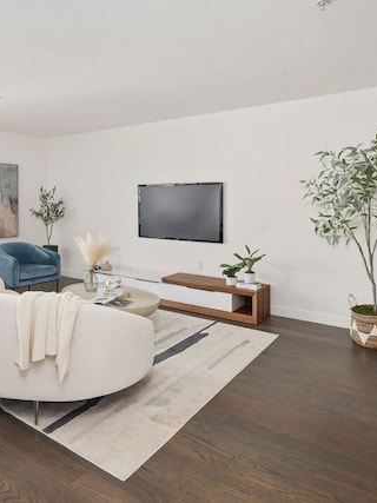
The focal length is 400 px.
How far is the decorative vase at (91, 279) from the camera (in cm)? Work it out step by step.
Edges: (90, 269), (90, 292)
Actual size ≈ 24.6 cm
Size in pixels = 292 - 269 = 23 px
Distance from the camera = focal length * actual size / size in pixels = 400 * 24.6 / 23 = 427.8 cm
